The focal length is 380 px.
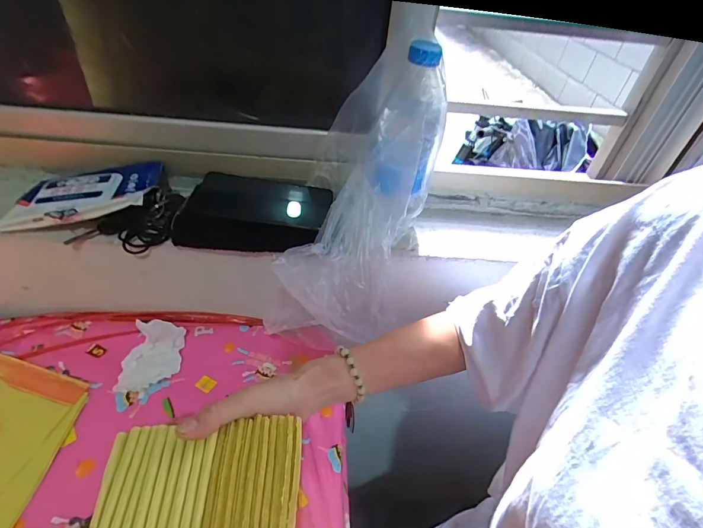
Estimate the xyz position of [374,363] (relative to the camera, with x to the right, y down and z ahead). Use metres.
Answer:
(0.024, 0.101, 0.387)

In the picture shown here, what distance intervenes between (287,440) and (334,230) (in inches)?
9.31

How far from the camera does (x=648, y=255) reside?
0.231 meters

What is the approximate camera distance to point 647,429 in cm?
20.2

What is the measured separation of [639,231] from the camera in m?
0.239

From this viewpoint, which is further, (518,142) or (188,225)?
(518,142)

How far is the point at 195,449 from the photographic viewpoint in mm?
288

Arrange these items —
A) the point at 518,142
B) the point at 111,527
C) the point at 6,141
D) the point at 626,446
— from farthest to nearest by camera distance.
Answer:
1. the point at 518,142
2. the point at 6,141
3. the point at 111,527
4. the point at 626,446

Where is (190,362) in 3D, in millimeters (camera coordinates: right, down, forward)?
(-206, 126, 491)

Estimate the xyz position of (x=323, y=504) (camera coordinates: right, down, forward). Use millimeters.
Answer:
(-29, 243, 389)

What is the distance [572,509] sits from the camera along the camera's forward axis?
0.219 metres

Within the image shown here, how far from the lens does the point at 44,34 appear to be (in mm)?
827

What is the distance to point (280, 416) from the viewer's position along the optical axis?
12.42 inches

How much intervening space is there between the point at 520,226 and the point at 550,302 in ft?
0.896

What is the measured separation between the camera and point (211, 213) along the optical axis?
45.5 cm

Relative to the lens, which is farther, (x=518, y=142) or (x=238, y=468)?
(x=518, y=142)

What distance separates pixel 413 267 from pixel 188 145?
1.076 feet

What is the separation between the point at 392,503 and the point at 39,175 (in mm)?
1082

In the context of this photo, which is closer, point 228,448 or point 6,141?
point 228,448

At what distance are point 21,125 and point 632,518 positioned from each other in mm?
696

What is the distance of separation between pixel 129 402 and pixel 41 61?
2.806 feet

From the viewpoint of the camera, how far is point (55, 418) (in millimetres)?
426

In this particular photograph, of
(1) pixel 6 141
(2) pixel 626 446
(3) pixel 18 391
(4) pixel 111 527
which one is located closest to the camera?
(2) pixel 626 446
